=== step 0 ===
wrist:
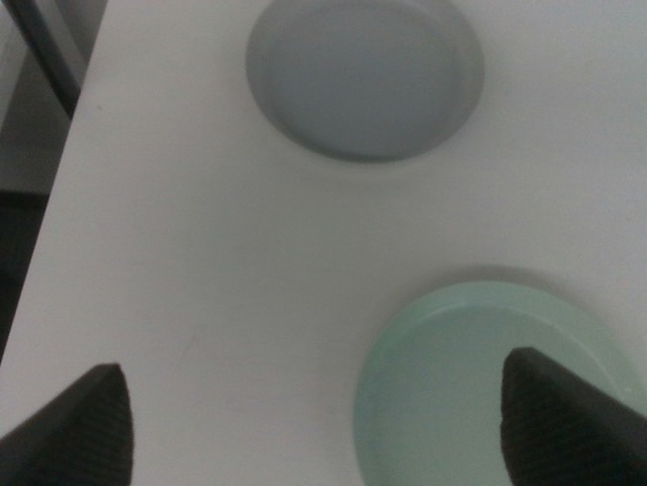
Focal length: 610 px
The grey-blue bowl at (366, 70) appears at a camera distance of twenty inches.
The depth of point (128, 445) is five inches.
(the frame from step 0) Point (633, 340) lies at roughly seventeen inches from the camera.
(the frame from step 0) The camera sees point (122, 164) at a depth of eighteen inches.
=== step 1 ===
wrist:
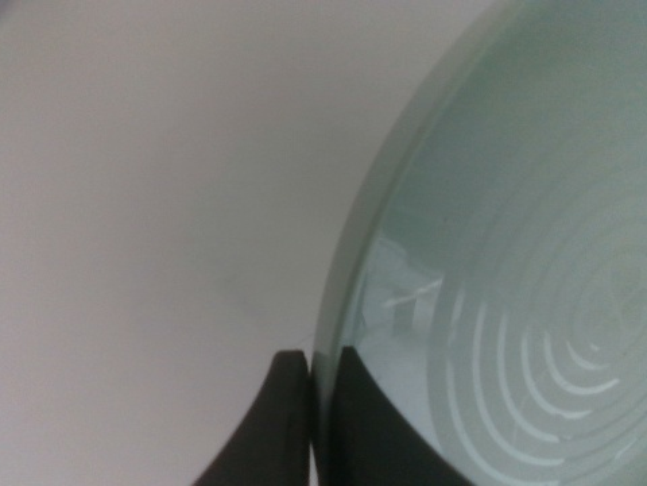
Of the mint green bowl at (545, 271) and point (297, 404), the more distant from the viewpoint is the mint green bowl at (545, 271).
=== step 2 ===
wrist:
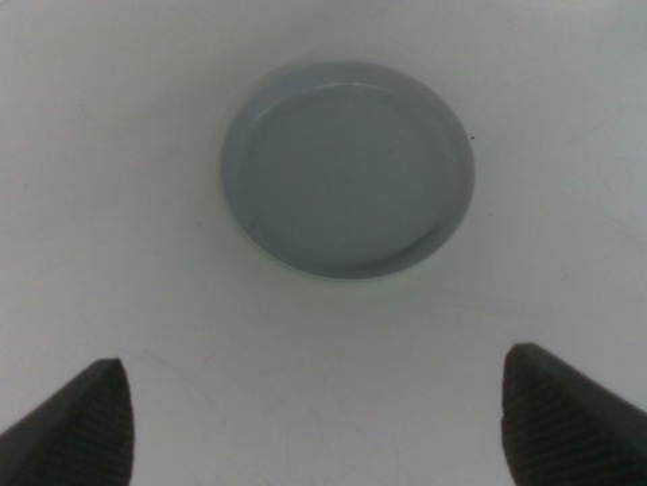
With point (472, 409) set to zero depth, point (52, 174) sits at three inches.
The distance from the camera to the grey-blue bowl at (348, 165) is nineteen inches.
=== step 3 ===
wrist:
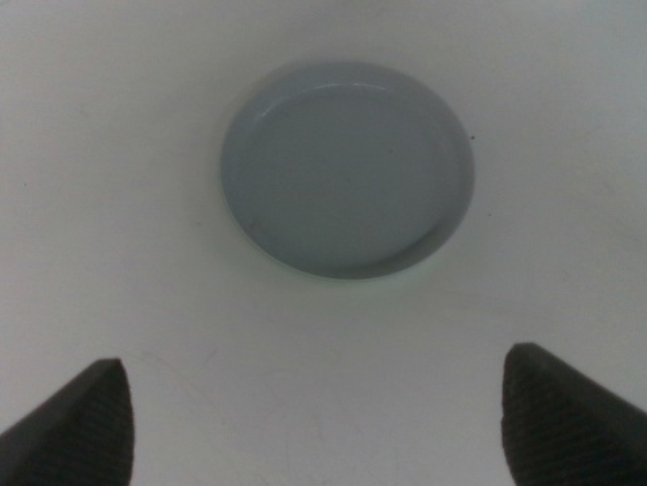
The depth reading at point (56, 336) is sixteen inches.
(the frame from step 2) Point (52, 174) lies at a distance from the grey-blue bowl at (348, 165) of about nine inches.
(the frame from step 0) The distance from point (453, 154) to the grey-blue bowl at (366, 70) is four inches.
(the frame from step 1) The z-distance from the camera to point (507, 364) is six inches.
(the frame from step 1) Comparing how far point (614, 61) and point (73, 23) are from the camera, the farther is point (73, 23).
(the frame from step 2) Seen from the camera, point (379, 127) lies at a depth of twenty inches.
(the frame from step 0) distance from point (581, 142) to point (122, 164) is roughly fourteen inches
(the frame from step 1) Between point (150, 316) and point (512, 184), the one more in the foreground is point (512, 184).
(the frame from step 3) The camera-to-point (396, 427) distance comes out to sixteen inches.
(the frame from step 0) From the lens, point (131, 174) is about eighteen inches away.
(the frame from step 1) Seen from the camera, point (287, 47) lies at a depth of nine inches.
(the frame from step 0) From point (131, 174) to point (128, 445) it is fifteen inches.
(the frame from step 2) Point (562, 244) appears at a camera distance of eighteen inches.
